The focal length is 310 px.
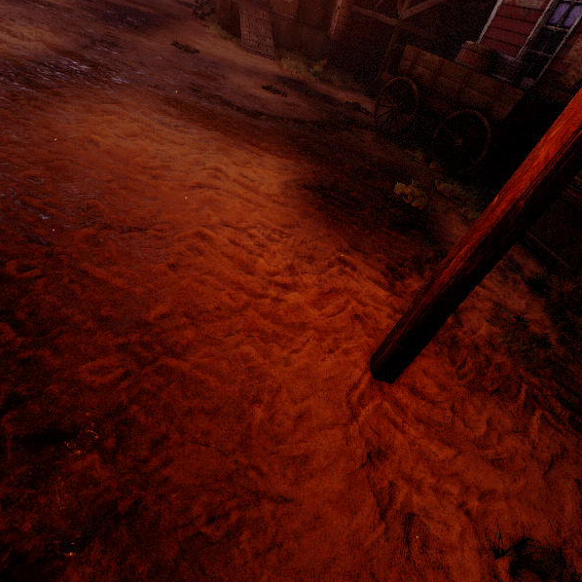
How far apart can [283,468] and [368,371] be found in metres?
0.90

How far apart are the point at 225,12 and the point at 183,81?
24.1 feet

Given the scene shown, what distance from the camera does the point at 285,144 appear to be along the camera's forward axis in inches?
201

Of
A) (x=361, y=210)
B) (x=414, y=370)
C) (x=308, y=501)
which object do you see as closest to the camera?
(x=308, y=501)

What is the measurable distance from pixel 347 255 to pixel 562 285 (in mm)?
2266

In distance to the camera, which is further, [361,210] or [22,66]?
[22,66]

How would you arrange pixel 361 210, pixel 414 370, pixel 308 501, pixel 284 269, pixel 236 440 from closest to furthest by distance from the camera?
pixel 308 501 < pixel 236 440 < pixel 414 370 < pixel 284 269 < pixel 361 210

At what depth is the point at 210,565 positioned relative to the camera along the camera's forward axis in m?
1.32

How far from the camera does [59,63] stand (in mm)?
4968

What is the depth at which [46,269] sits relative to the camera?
2172mm

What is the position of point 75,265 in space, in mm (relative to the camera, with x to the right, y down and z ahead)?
(-1529, -183, 2256)

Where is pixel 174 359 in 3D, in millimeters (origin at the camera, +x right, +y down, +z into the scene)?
(-703, 417, 1910)

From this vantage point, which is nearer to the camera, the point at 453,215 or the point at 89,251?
the point at 89,251

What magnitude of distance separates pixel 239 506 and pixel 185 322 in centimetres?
115

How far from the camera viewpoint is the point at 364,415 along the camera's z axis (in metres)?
1.96

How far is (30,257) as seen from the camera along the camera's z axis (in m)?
2.21

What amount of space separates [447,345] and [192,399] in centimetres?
212

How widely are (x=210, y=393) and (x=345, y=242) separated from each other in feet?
7.25

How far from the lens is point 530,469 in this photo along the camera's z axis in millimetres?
2008

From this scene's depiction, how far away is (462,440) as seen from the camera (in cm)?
205

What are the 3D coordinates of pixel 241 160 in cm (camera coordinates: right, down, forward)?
(-65, -176, 421)

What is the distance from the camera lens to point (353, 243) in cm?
345

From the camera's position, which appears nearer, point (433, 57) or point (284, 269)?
point (284, 269)
